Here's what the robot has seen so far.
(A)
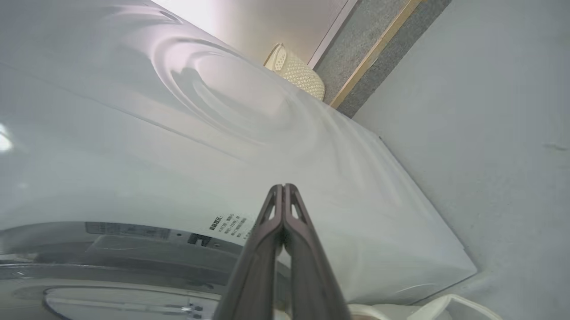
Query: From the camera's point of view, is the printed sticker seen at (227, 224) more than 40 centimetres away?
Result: No.
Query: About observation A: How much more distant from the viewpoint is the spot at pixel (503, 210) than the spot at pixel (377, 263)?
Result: About 10.6 centimetres.
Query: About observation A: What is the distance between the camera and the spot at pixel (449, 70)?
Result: About 59.5 centimetres.
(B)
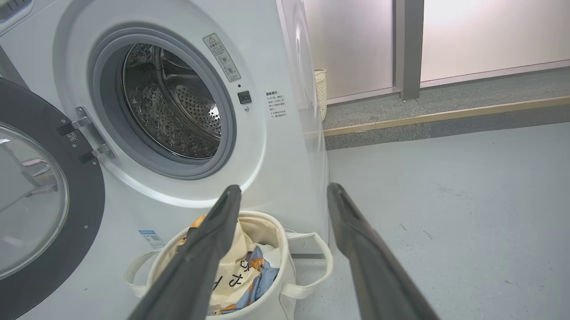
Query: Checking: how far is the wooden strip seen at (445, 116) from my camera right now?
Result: About 96.7 centimetres.
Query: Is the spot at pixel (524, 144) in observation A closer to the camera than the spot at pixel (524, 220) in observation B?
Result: Yes.
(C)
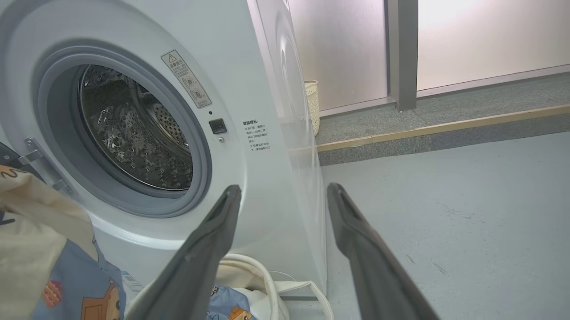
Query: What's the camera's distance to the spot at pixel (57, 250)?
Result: About 20.6 centimetres.
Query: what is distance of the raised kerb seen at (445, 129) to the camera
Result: About 91.1 centimetres.
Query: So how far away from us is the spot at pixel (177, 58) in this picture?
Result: About 29.4 centimetres.
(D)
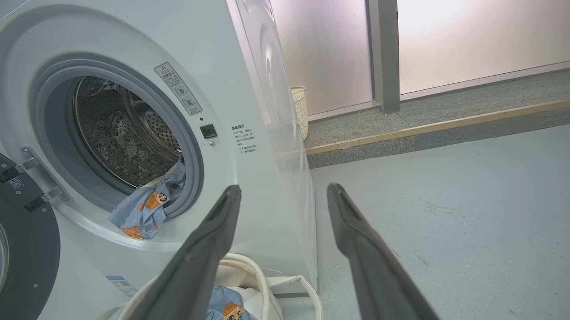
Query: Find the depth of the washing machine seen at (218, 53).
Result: About 29.1 centimetres.
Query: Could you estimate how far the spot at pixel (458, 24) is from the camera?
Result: About 102.7 centimetres.
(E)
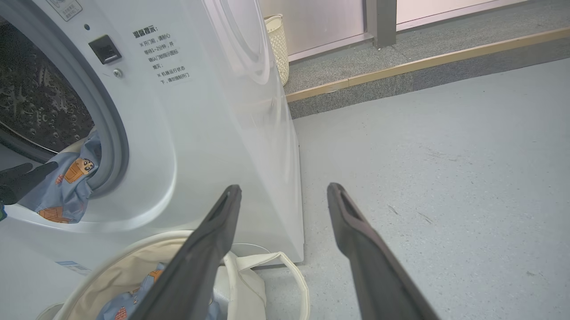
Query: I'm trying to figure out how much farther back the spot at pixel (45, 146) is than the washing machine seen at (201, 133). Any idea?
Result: About 15.4 centimetres.
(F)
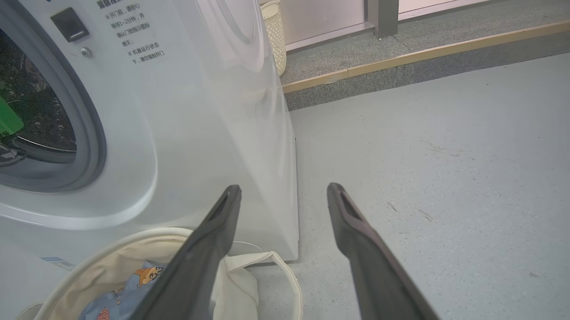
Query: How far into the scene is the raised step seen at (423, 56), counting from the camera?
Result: About 78.4 centimetres.
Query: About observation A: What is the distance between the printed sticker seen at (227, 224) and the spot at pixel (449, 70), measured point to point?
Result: About 71.1 centimetres.
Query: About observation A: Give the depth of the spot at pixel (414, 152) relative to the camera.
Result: About 60.5 centimetres.
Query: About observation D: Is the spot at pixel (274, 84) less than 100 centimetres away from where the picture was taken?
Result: Yes.
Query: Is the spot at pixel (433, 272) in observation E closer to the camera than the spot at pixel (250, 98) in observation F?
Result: No.
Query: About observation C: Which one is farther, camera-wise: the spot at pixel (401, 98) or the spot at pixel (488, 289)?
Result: The spot at pixel (401, 98).
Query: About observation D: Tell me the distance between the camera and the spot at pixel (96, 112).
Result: About 54.4 centimetres.
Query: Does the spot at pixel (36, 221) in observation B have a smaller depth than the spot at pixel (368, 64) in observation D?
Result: Yes.
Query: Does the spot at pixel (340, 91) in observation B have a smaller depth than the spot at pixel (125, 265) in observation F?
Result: No.
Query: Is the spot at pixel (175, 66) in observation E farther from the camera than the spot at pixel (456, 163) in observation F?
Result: No.
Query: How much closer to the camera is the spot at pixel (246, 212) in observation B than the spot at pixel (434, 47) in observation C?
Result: 50.9 centimetres.
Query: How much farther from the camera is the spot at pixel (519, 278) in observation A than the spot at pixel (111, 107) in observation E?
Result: 9.3 centimetres.
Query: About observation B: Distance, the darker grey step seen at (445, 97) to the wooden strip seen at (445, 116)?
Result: About 19.1 centimetres.
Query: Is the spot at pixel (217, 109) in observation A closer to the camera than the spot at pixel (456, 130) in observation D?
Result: Yes.
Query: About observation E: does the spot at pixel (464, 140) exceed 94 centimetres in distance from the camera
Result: No.
